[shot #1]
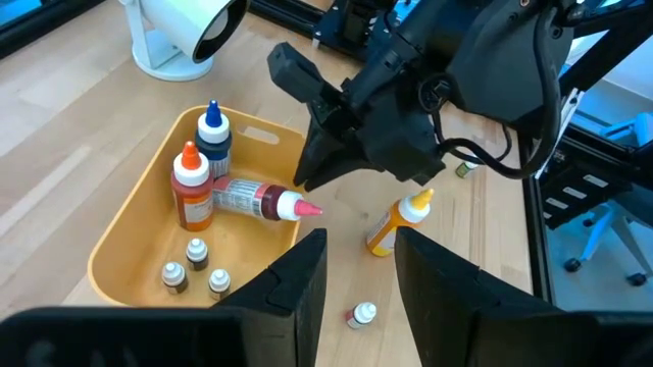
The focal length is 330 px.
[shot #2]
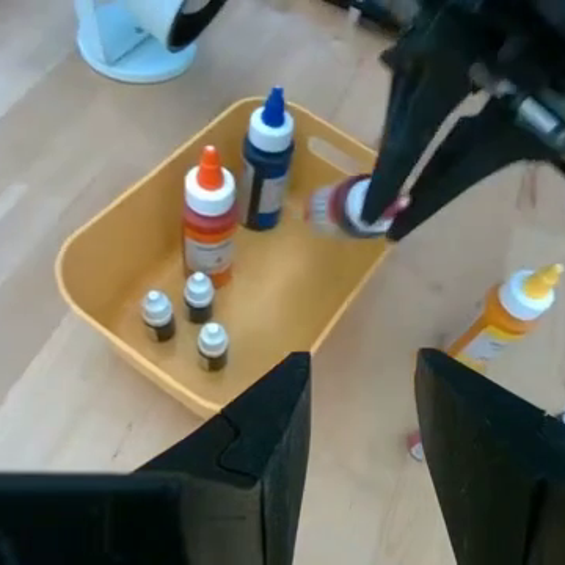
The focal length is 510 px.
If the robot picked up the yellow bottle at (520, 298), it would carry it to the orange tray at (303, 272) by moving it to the left in the frame.
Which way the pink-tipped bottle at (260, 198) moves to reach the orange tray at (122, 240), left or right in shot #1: left.
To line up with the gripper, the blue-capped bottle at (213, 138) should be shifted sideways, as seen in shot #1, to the right.
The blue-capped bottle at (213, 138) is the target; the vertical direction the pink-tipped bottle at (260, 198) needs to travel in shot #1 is up.
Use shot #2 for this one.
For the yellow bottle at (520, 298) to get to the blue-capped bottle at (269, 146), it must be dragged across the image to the left.
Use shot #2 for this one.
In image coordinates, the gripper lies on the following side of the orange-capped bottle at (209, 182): right.
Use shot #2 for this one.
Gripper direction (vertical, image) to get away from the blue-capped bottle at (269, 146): down.
